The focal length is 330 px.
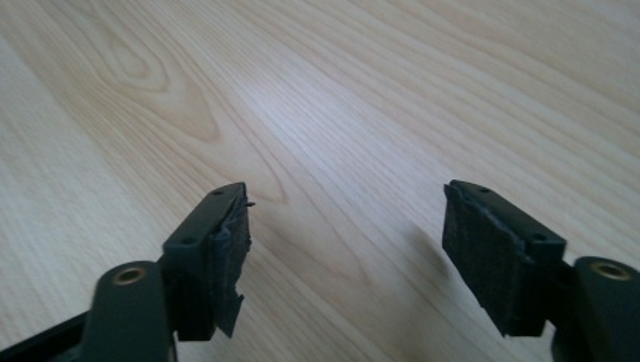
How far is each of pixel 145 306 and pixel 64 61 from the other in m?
0.15

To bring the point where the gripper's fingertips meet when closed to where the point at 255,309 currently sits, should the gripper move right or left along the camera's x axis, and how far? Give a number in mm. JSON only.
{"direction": "left", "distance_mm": 29}

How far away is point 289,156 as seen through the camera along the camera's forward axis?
0.424 feet

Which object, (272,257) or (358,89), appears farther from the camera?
(358,89)

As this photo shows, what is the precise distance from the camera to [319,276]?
11.0 centimetres

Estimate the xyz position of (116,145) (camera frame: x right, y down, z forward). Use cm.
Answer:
(-8.1, -1.4, 13.1)

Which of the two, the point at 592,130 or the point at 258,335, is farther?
the point at 592,130

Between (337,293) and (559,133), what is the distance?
0.11 metres

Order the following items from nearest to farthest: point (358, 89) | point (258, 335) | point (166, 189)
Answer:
point (258, 335), point (166, 189), point (358, 89)

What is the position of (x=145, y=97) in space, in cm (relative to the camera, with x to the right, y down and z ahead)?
(-7.5, -3.6, 14.1)

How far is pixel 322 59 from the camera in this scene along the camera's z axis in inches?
5.94

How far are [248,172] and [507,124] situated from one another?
0.11m

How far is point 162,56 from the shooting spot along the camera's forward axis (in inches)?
5.97

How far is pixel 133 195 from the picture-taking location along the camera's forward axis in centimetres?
12.2

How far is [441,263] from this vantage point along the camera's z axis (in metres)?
0.11

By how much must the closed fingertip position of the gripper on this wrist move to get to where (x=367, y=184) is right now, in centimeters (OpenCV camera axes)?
(0.9, -0.5, 1.2)

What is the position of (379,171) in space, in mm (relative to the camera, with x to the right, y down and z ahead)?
(23, -4, 127)

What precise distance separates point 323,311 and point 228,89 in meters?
0.10

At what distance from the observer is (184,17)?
164 millimetres

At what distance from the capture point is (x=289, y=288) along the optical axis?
10.8cm

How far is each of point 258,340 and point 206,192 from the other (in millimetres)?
55

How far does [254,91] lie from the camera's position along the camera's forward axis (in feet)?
0.47

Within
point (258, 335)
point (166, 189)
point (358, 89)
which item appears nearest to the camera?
point (258, 335)

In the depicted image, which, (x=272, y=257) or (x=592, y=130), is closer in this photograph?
(x=272, y=257)

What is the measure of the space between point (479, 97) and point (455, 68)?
0.71 inches

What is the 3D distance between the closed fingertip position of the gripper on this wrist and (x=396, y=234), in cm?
2.3

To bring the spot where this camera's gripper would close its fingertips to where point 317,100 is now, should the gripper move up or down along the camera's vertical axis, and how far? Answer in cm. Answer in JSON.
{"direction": "up", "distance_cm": 4.1}
